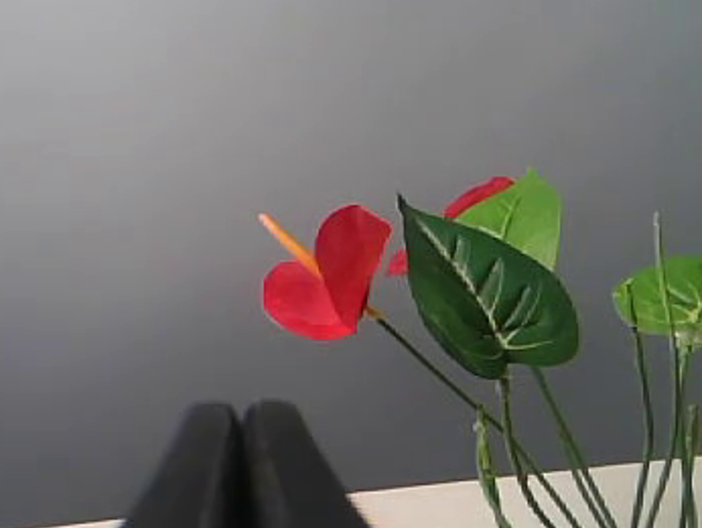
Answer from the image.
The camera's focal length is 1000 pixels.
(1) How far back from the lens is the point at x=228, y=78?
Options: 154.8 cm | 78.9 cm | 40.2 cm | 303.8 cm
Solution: 78.9 cm
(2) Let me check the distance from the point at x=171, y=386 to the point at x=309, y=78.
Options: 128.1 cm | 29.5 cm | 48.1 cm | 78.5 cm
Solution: 29.5 cm
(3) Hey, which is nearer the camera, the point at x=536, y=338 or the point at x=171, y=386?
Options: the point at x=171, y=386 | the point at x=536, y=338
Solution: the point at x=536, y=338
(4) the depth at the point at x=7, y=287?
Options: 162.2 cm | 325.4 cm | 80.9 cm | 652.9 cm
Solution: 80.9 cm
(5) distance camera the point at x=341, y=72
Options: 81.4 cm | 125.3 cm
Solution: 81.4 cm
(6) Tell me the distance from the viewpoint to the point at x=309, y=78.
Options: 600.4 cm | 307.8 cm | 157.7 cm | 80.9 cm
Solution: 80.9 cm
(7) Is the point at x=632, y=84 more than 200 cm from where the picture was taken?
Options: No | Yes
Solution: No
